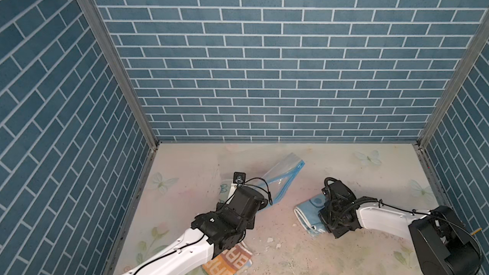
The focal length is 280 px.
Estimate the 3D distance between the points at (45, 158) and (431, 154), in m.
1.351
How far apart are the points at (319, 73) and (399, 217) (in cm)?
62.3
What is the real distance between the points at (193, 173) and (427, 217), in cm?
85.8
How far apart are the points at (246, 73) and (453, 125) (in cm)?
80.4
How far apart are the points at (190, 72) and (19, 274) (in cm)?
74.1
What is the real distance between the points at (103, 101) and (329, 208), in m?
0.809
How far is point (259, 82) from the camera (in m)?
1.040
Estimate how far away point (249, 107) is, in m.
1.138
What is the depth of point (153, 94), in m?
1.085
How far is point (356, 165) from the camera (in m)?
1.167
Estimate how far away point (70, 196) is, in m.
0.768
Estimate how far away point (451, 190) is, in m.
1.081
